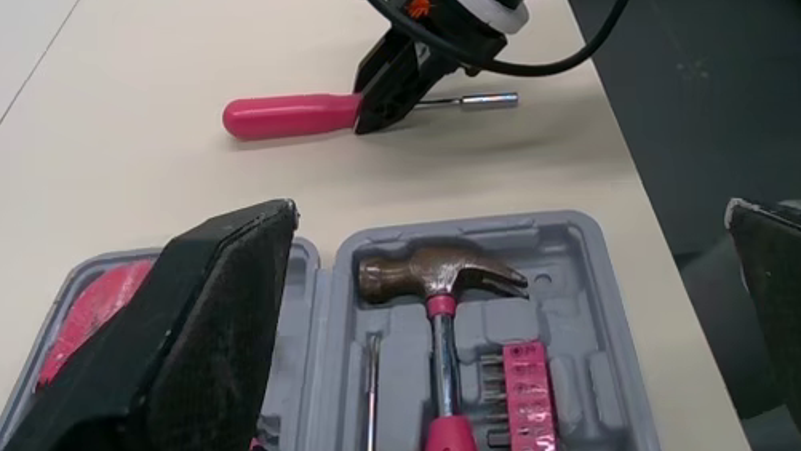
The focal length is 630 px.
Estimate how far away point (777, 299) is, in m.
0.09
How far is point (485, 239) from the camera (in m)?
0.28
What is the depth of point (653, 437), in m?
0.21
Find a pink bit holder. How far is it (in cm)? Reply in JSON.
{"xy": [520, 402], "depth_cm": 22.8}
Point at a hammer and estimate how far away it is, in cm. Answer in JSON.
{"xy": [438, 290], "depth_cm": 26.2}
